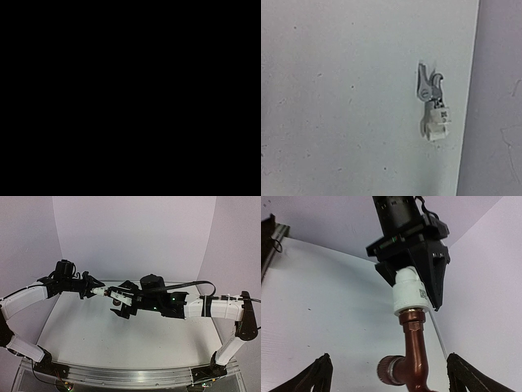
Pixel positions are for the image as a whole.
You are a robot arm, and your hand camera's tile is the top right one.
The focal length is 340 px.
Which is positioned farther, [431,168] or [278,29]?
[431,168]

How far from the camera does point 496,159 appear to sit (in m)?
0.767

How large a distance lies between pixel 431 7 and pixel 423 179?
332 mm

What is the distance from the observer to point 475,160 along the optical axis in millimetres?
794

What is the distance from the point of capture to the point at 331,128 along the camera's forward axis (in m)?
0.423

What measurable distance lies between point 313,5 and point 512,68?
0.550 meters

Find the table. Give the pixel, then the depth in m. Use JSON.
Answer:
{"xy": [290, 101], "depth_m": 0.367}

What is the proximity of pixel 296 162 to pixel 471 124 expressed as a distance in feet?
1.749

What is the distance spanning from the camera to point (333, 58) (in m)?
0.419

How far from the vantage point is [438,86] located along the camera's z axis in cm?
63.0

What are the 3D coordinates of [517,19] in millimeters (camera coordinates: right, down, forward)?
(308, -203, 783)

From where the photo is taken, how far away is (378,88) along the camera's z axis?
0.503 metres

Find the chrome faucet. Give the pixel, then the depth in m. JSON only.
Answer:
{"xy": [431, 96], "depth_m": 0.610}

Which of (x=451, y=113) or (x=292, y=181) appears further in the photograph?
(x=451, y=113)

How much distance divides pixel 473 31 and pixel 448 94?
200 mm

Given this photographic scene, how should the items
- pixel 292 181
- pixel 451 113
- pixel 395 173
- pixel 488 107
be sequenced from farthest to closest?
1. pixel 488 107
2. pixel 451 113
3. pixel 395 173
4. pixel 292 181

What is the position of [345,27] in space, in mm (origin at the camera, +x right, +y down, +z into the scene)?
(-62, -91, 432)

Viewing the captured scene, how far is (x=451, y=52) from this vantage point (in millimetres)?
707

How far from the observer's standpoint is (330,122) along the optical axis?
1.382 feet
